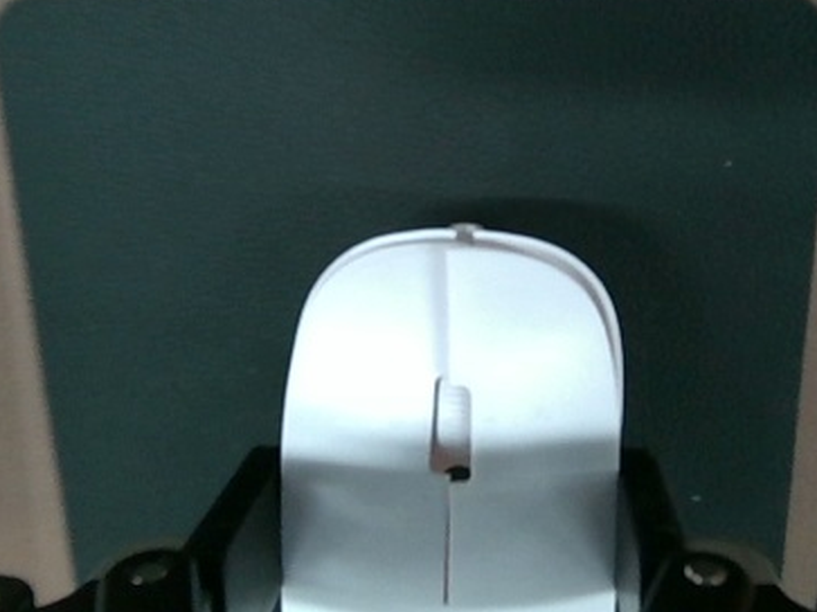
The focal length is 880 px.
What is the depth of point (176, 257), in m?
0.179
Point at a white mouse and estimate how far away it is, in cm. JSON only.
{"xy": [455, 383], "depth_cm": 13.5}
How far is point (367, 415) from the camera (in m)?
0.137
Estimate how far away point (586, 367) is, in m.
0.136
